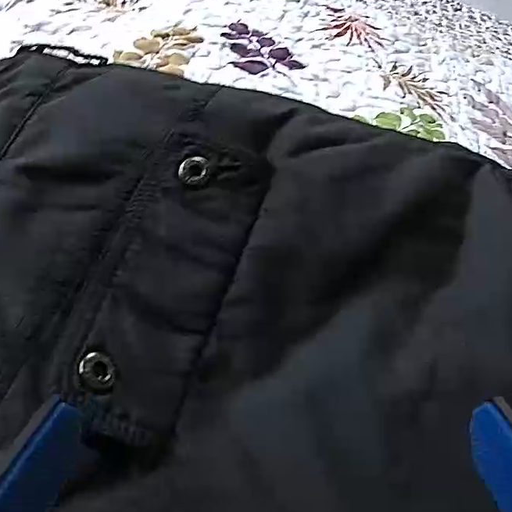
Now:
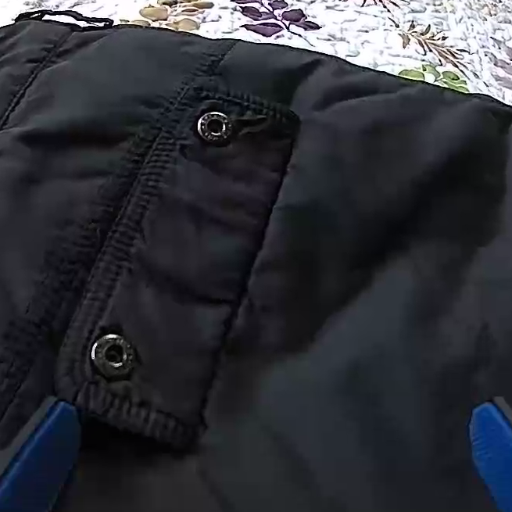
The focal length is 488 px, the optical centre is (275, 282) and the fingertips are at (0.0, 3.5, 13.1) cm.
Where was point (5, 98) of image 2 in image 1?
[5, 129]
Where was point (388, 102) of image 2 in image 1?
[356, 151]
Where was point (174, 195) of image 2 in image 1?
[155, 232]
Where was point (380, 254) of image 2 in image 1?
[342, 291]
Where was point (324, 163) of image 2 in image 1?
[294, 207]
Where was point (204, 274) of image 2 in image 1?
[179, 304]
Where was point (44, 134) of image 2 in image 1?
[40, 167]
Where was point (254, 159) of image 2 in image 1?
[229, 202]
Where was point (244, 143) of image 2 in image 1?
[221, 187]
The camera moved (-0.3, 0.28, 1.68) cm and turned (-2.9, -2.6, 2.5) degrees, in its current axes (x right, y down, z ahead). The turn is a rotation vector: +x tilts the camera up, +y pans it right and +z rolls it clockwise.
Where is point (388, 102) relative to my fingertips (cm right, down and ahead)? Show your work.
In image 1: (356, 151)
Lens distortion: too large to triangulate
Depth by eye ≈ 19.6 cm
Right of the camera ≈ 4.8 cm
Down from the camera ≈ -7.8 cm
From the fingertips = (right, down, depth) − fingertips = (4.8, -7.8, 19.6) − (0.0, 3.5, 13.1) = (4.8, -11.3, 6.5) cm
Would closing now pinch that exact spot? no
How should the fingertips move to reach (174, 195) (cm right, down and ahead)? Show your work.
In image 1: (155, 232)
Lens distortion: small
With the camera's turn undone = (155, 232) rotated by (2.9, 2.6, -2.5) degrees = (175, 212)
Shift in y = 212 − 195 = 17 px
Pixels from centre = 212 − 282 = -70 px
Depth = (focal length × move down − pixels from centre × move ahead) / shift = (488 × 0.28 − (-70) × 1.68) / 17 = (136.64 − (-117.6)) / 17 = 254.24 / 17 = 15.0 cm
Right of the camera = (x − centre x) × depth / focal length = (174 − 275) × 15.0 / 488 = -3.1 cm
Down from the camera = (y − centre y) × depth / focal length = (195 − 282) × 15.0 / 488 = -2.7 cm
From the fingertips = (right, down, depth) − fingertips = (-3.1, -2.7, 15.0) − (0.0, 3.5, 13.1) = (-3.1, -6.2, 1.9) cm
Would closing now pinch that exact spot? no
